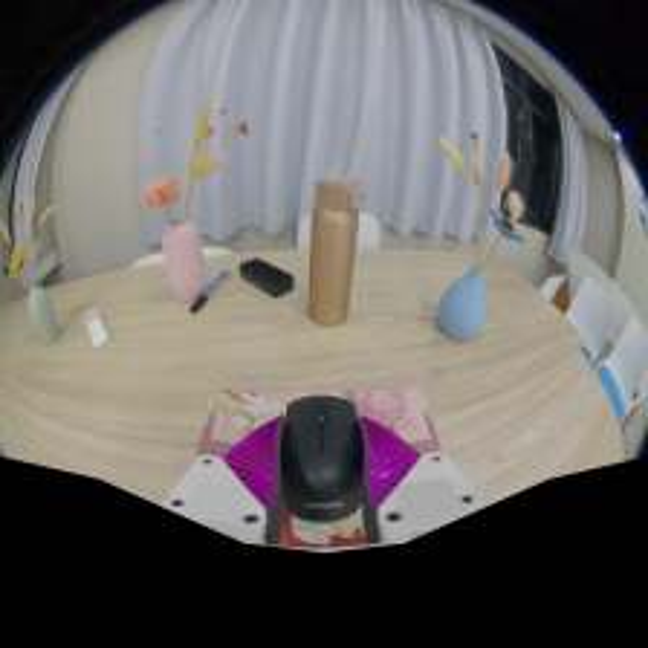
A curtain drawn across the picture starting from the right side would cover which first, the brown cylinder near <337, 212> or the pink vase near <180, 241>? The brown cylinder
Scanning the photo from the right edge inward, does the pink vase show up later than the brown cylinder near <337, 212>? Yes
